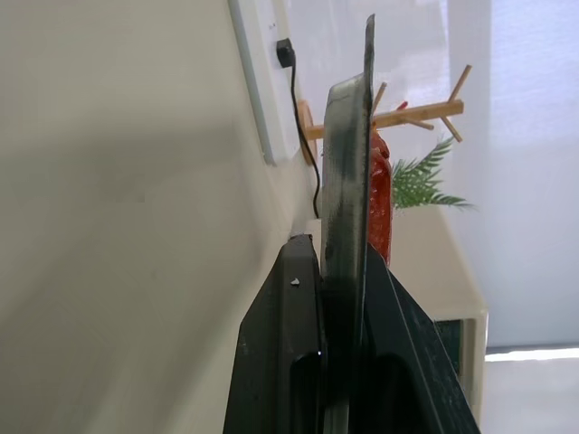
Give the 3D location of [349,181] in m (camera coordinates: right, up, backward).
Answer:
(0.011, 0.007, -0.065)

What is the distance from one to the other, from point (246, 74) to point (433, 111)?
395 mm

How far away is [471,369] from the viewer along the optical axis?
1.118 ft

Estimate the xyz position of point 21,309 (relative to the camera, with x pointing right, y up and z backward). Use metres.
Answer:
(-0.077, -0.026, -0.101)

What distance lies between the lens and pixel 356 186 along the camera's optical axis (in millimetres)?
63

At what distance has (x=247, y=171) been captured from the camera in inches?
12.80

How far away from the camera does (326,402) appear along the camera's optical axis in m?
0.062

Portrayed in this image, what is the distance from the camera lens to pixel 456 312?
314mm

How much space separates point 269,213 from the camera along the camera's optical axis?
1.230 ft

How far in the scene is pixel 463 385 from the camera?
35.7 centimetres

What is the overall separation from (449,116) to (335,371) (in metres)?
0.660

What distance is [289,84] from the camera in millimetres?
450

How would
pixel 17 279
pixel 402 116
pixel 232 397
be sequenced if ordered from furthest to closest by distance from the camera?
1. pixel 402 116
2. pixel 17 279
3. pixel 232 397

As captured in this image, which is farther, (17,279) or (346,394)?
(17,279)

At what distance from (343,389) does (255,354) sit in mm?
16

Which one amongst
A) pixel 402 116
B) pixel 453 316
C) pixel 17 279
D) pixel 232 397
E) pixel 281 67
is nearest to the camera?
pixel 232 397

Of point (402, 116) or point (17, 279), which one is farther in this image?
point (402, 116)

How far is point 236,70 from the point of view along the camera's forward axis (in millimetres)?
337

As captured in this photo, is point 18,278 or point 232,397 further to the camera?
point 18,278

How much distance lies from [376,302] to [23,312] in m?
0.100

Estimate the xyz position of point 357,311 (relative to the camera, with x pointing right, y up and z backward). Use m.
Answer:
(0.012, -0.016, -0.063)
